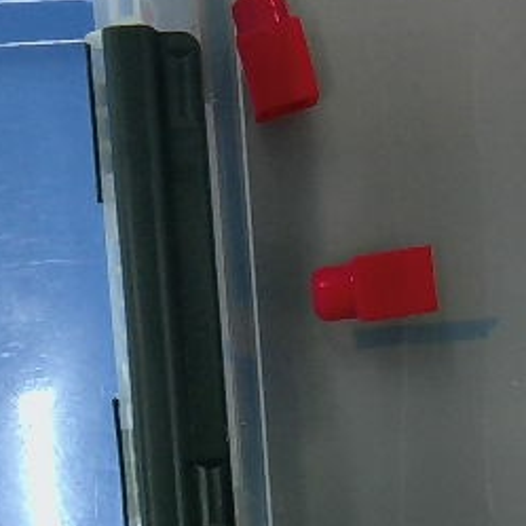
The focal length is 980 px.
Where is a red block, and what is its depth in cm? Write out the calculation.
Position in the image: (271, 36)
Opposite edges: (242, 59), (307, 42)
Span in the image = √((307 - 242)² + (59 - 42)²) = 67 px
Actual span ≈ 3.2 cm
Distance from the camera = focal length × actual span / span in the image = 980 × 3.2 / 67 = 46.8 cm
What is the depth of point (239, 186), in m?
0.49
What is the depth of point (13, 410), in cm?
50.9
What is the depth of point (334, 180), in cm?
49.4
